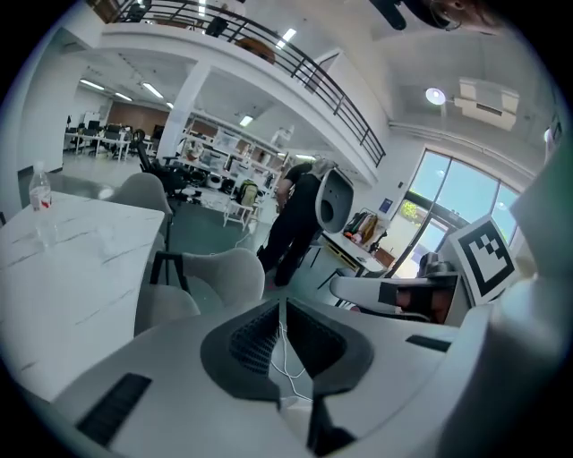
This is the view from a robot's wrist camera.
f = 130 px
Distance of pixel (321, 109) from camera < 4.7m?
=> Yes.
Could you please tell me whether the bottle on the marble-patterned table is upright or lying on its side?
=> It is upright.
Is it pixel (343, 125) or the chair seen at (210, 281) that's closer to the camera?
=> The chair seen at (210, 281).
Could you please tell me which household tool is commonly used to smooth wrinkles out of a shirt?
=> A clothes iron.
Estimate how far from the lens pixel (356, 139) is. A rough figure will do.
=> Roughly 3.0m.
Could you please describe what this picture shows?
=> A wide-angle view past a gripper shows a bright indoor workspace with tables, chairs, a person in dark clothing, tall windows and an upper level with a railing.
